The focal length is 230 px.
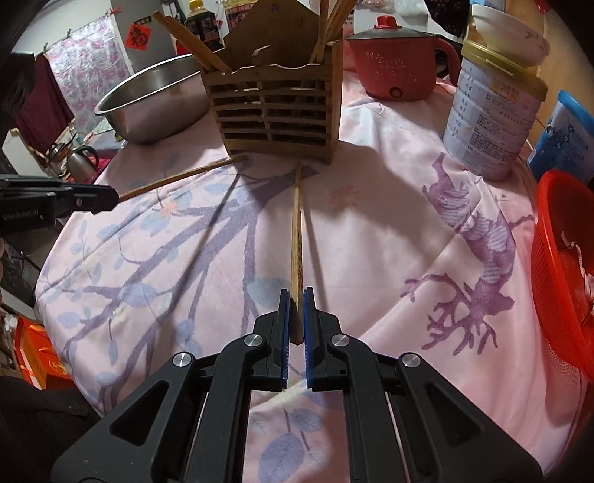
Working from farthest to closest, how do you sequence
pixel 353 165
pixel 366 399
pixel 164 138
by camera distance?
pixel 164 138 → pixel 353 165 → pixel 366 399

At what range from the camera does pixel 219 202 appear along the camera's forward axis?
239 mm

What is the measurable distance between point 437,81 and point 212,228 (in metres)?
0.547

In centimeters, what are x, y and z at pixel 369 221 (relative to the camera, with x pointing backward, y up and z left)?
(-20.7, 1.6, -6.8)

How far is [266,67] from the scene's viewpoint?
0.171m

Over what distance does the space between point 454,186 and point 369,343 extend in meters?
0.209

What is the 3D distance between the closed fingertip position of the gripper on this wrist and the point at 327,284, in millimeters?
54

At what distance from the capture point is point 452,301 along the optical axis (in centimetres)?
15.7

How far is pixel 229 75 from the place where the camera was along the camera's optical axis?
0.610ft

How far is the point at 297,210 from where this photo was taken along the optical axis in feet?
0.673

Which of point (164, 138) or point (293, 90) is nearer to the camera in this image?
point (293, 90)

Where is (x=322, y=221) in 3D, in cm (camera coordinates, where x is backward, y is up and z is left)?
(-21.1, 1.5, -2.3)

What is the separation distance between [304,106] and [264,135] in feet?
0.231

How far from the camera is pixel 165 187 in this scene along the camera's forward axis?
265mm

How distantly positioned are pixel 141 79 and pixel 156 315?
1.754 ft

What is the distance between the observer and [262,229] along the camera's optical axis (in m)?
0.214

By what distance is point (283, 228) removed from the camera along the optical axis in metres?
0.212

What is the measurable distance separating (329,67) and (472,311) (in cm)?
24.4

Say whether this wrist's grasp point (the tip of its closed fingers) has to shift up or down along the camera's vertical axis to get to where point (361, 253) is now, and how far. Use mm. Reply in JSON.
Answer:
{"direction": "up", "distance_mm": 23}

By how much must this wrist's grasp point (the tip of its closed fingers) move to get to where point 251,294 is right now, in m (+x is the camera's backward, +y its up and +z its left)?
(-0.051, -0.009, 0.039)

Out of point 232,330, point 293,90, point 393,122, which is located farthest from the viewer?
point 393,122

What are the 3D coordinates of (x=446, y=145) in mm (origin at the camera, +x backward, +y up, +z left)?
(-263, 134, -217)

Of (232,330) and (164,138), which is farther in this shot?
(164,138)

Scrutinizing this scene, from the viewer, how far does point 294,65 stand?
0.653 ft

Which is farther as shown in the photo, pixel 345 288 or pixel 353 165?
pixel 353 165

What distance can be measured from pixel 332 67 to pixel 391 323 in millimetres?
219

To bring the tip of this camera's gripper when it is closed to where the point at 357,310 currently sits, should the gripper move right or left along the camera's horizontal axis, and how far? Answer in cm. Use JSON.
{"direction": "right", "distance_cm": 4.5}
